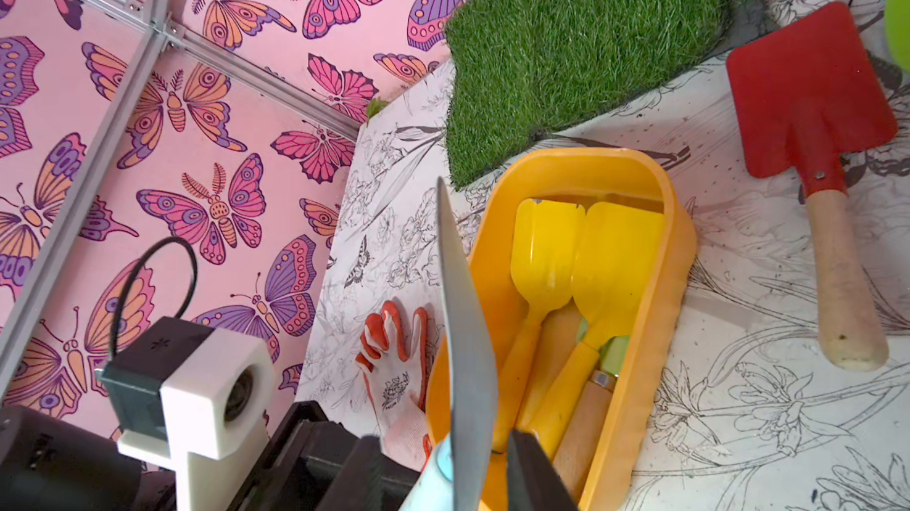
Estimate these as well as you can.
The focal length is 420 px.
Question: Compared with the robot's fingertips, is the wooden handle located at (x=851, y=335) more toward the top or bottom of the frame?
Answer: The wooden handle located at (x=851, y=335) is nearer the top of the frame than the robot's fingertips.

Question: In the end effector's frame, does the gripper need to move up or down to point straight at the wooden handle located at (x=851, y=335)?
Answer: Go down.

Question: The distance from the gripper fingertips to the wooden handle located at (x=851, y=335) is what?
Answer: About 7.7 inches straight-line.

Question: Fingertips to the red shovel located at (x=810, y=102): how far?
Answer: My estimate: 11.6 inches.

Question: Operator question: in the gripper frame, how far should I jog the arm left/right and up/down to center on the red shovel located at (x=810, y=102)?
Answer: Move the gripper 8.6 inches to the right and 1.4 inches up.

